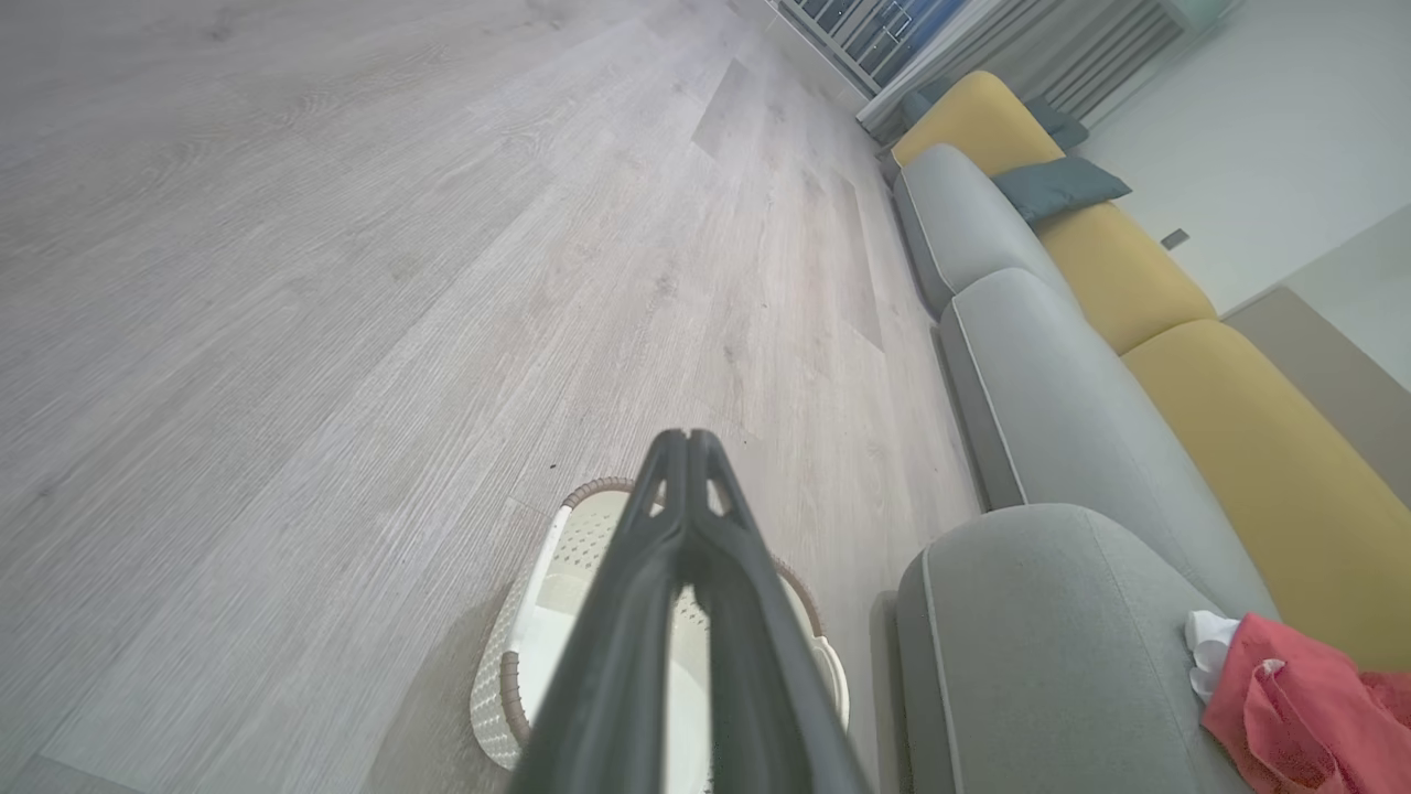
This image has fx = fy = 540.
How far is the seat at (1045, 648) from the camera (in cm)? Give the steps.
Physical span ≈ 33.2 cm
Edge pixels: (896, 648), (1185, 648)
Apparent span = 1185 - 896 = 289 px
Depth = focal length * physical span / apparent span = 540 * 33.2 / 289 = 62.0 cm
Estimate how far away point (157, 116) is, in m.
0.58
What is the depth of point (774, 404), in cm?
101.6
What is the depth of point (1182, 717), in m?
0.48
